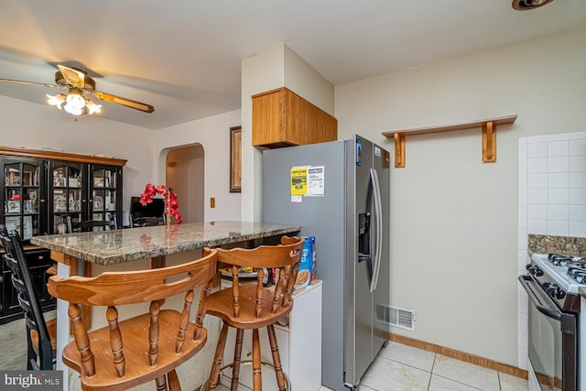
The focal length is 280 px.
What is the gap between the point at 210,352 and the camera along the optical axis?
5.90 feet

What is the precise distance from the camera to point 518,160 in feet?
6.73

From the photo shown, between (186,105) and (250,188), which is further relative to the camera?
(186,105)

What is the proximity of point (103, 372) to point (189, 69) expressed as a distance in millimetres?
2467

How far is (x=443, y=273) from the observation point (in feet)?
7.59

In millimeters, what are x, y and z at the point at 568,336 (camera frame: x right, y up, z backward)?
(1110, -569, -1129)

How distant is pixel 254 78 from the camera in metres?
2.33

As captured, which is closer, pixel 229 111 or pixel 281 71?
pixel 281 71

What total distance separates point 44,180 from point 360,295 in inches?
144

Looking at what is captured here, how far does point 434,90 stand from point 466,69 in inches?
10.4

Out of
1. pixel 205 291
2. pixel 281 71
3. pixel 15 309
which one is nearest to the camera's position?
pixel 205 291

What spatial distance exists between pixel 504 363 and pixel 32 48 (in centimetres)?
431

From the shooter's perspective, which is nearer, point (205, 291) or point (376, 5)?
point (205, 291)

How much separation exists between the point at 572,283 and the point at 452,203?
118 centimetres

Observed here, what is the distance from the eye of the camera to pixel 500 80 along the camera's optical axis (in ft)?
7.00

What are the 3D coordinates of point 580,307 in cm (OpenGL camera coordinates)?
(114, -44, -111)

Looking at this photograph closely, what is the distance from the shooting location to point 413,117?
2475 millimetres

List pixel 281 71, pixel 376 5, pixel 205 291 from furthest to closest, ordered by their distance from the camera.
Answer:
pixel 281 71, pixel 376 5, pixel 205 291

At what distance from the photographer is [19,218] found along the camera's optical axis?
3.07m

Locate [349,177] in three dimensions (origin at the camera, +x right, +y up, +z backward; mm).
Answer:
(362, 118, -1799)

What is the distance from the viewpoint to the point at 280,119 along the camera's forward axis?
2.12 m

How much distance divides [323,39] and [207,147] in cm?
247

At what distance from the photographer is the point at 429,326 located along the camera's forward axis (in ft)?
7.71
